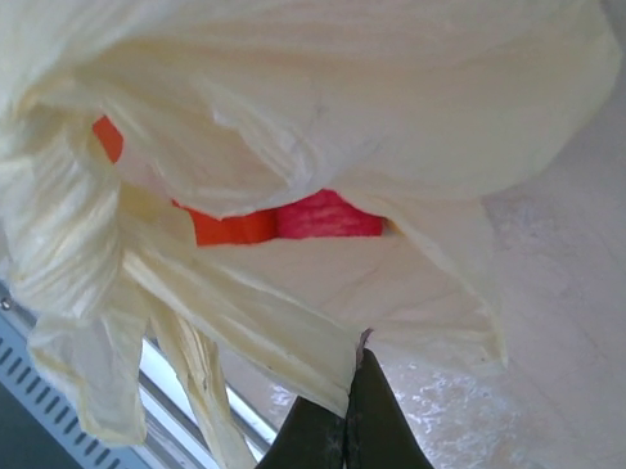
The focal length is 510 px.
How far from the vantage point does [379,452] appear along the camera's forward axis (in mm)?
61

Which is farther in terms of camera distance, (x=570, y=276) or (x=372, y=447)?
(x=570, y=276)

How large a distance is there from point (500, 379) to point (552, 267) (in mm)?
82

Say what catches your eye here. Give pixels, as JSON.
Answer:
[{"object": "plastic bag", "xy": [318, 28]}, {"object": "knot", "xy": [25, 163]}]

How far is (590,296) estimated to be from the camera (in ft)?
1.053

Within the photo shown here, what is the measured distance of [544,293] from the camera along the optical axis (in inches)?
12.87

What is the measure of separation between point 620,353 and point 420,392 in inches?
5.17

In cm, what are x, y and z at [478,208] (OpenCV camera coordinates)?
(10.9, -1.7, 32.8)

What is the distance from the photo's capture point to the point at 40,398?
1.344 feet

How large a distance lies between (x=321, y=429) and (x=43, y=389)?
41.1 cm

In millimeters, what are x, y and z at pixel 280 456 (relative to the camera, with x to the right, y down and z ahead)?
(-4, 27, 62)

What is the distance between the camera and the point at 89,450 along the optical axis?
0.403 m

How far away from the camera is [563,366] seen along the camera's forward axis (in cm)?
32.7

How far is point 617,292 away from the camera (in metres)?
0.317

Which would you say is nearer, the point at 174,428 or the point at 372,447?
the point at 372,447

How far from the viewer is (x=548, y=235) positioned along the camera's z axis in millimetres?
324

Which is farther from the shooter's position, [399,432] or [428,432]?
[428,432]

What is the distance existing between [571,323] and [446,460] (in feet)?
0.411
